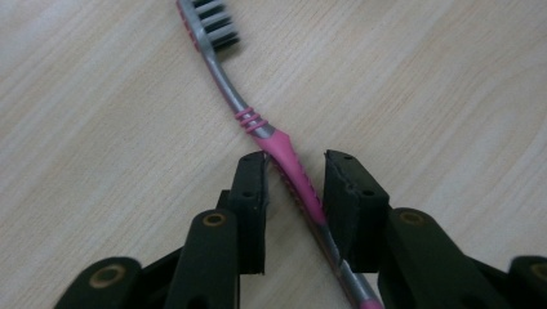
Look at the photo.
the surface at (74, 98) depth (from camera): 11.6cm
farther from lens, the surface at (87, 287) or the surface at (232, 169): the surface at (232, 169)
the surface at (74, 98) ↔ the pink-and-grey plastic toothbrush at (284, 151) distance: 9.1cm
the surface at (172, 162) distance from the surface at (279, 289): 6.7cm
sensor-to-pink-and-grey plastic toothbrush at (284, 151) distance: 10.7cm
measured depth of the surface at (99, 121): 11.6cm
